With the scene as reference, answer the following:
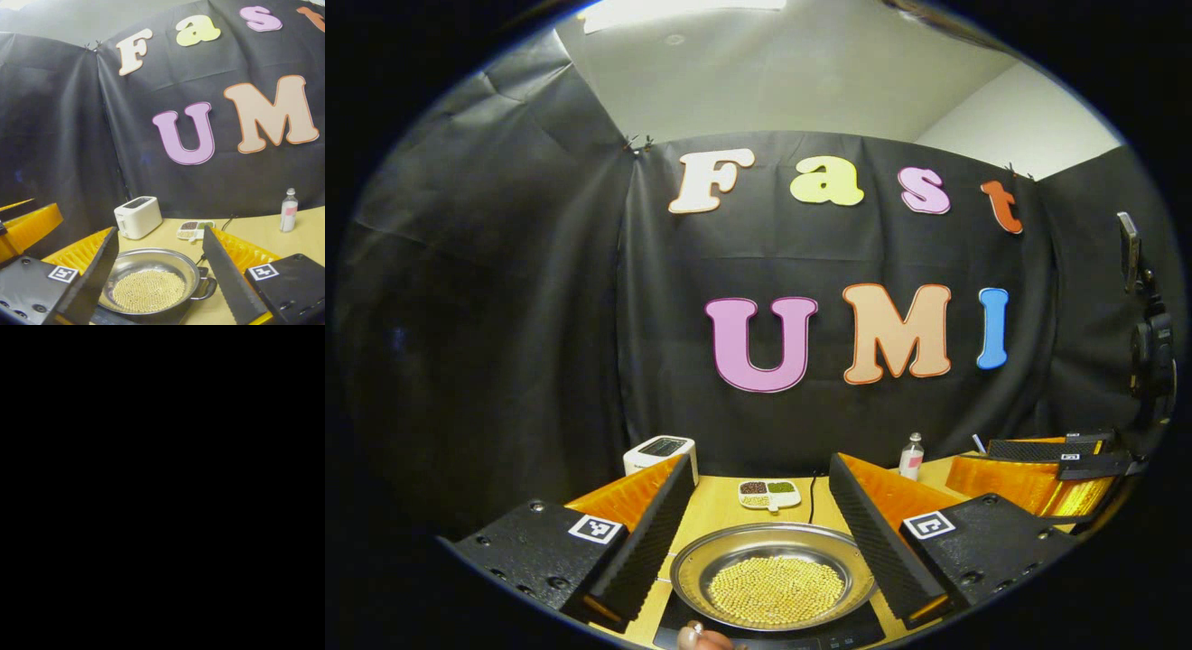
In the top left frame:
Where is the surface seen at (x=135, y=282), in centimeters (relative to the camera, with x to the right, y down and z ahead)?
(-7.0, 36.6, 36.0)

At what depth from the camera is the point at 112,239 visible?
124 millimetres

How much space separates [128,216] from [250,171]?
1.786 ft

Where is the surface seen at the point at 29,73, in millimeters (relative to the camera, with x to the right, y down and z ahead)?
(-705, -534, 598)

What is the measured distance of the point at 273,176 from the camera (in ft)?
2.044

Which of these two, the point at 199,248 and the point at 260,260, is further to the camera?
the point at 199,248

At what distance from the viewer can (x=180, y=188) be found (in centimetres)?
85.0

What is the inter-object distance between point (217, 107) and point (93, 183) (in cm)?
72.8

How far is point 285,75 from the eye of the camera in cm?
50.1

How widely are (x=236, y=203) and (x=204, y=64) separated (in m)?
0.729

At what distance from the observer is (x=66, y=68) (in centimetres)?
74.7

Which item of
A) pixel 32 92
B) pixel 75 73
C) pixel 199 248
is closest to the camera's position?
pixel 199 248

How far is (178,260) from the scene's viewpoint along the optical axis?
390 mm

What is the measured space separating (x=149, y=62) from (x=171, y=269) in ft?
3.302

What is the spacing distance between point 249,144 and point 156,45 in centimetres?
73.9

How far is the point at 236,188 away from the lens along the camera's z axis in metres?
0.714

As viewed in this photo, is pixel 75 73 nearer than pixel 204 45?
No

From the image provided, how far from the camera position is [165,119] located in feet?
2.650

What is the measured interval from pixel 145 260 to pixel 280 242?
462mm

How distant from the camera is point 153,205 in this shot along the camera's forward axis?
0.750m

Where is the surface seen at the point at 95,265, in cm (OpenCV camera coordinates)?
(-3.9, 7.0, 8.1)

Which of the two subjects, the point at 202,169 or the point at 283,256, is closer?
the point at 283,256

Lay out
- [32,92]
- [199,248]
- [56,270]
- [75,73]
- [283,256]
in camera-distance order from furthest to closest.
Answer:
1. [75,73]
2. [32,92]
3. [199,248]
4. [283,256]
5. [56,270]
